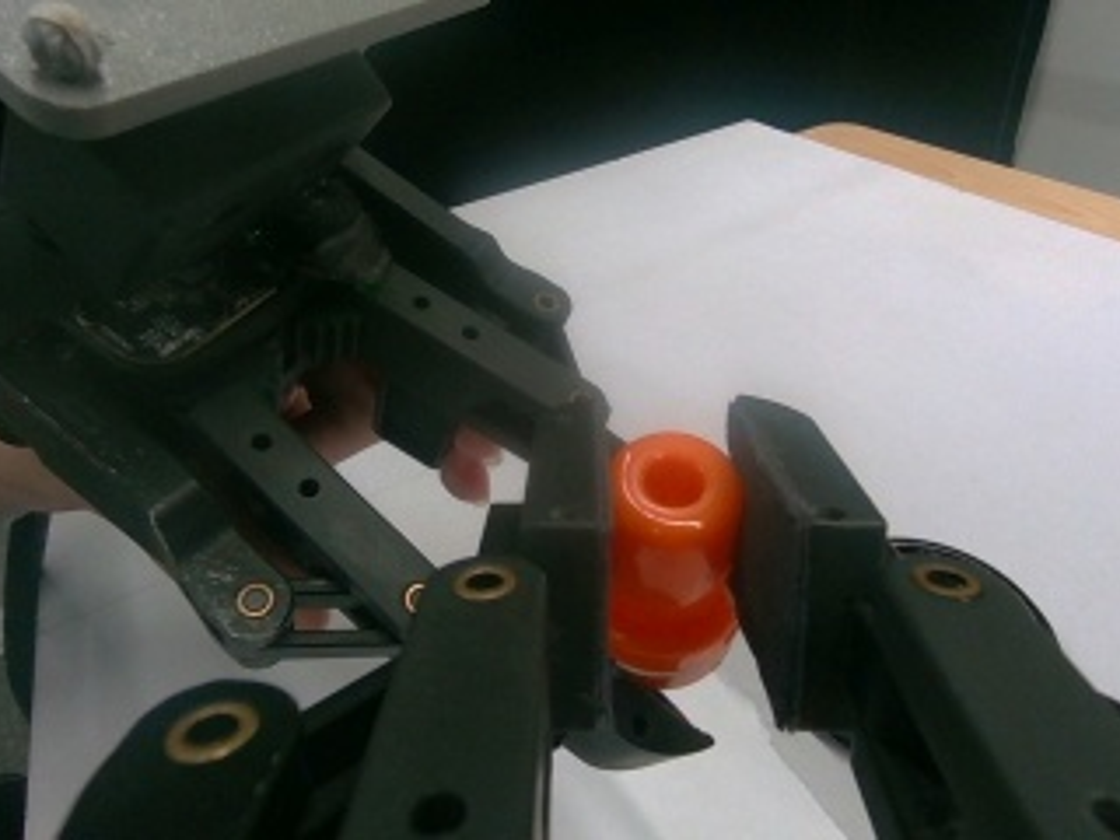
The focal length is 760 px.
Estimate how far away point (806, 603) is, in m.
0.07
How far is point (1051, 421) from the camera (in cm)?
28.3
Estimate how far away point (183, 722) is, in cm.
5.7
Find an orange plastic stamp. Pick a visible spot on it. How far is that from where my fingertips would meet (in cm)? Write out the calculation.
Where the fingertips would meet: at (660, 463), depth: about 11.2 cm
Orange plastic stamp: at (677, 481), depth: about 9.6 cm
Ahead = object depth - fingertip depth = 9.6 - 11.2 = -1.6 cm
Right of the fingertips: about 0.1 cm
Down from the fingertips: about 0.1 cm
Straight-line distance = sqrt(ahead^2 + right^2 + down^2) = sqrt((-1.6)^2 + 0.1^2 + 0.1^2) = 1.6 cm
